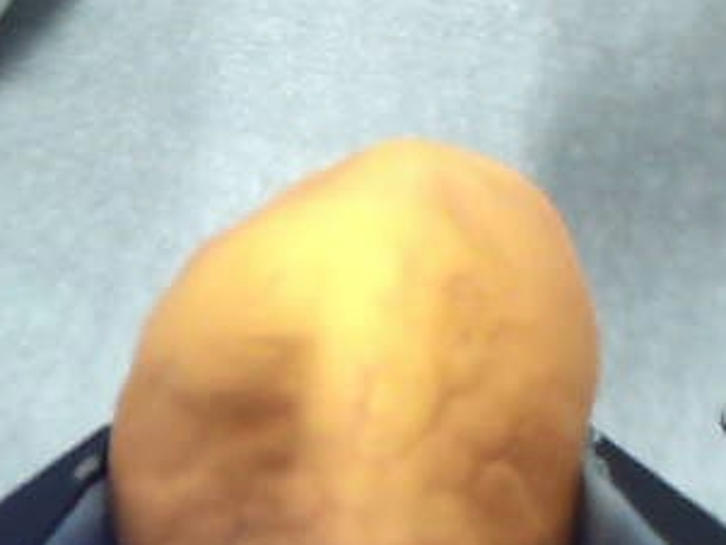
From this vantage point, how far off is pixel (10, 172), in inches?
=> 12.3 in
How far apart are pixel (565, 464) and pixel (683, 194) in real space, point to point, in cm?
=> 19.4 cm
